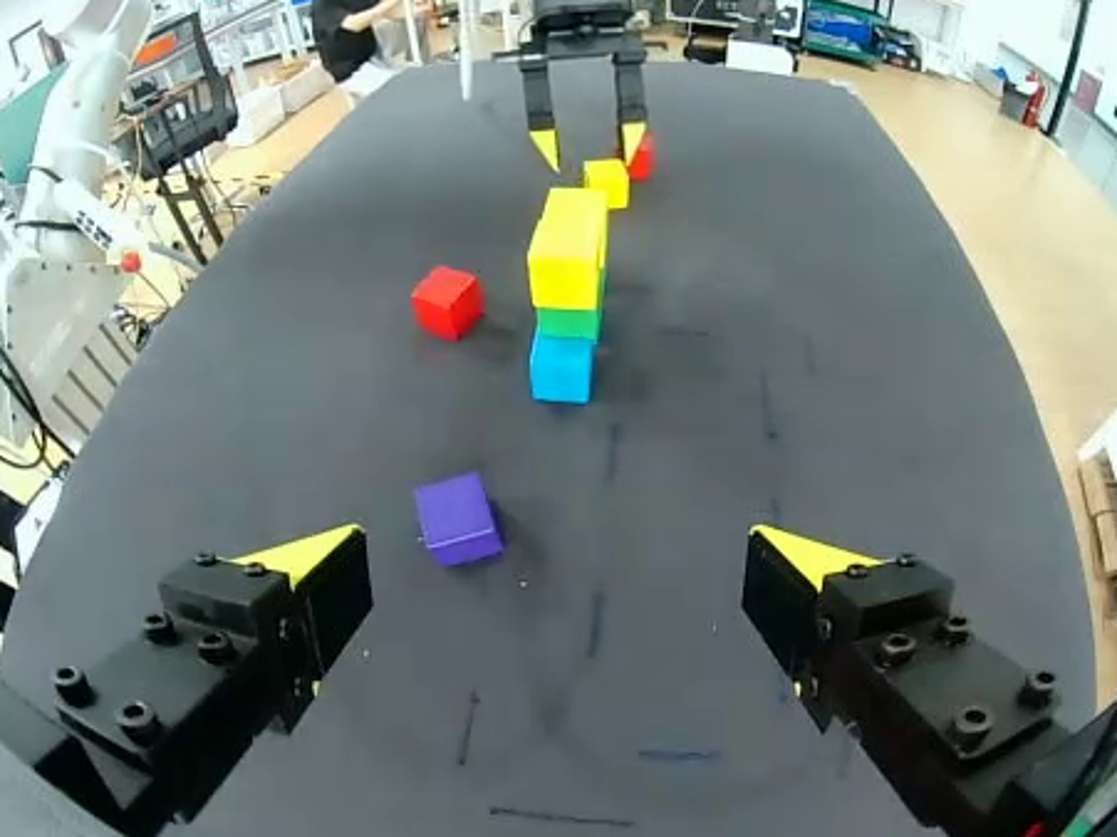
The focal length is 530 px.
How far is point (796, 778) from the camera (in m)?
0.146
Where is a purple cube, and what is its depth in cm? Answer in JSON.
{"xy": [452, 506], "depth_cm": 21.2}
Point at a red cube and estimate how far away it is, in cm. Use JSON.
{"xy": [447, 300], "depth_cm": 29.8}
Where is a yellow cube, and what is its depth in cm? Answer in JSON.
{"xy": [605, 177], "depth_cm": 39.0}
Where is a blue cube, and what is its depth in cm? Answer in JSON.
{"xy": [563, 357], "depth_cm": 26.8}
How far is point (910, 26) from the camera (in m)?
3.062
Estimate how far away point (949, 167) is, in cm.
200.6
